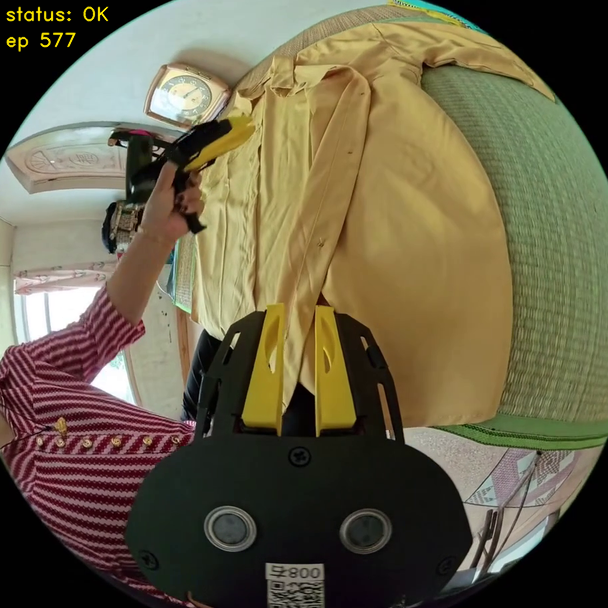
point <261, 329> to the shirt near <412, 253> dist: 128 millimeters
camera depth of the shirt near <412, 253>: 134 millimeters
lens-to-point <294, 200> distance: 229 millimeters
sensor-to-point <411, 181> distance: 130 millimeters
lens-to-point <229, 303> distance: 333 millimeters
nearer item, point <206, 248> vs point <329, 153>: point <329, 153>
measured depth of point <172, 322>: 2382 millimeters
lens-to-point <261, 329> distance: 95 millimeters
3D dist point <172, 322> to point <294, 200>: 2925 millimeters
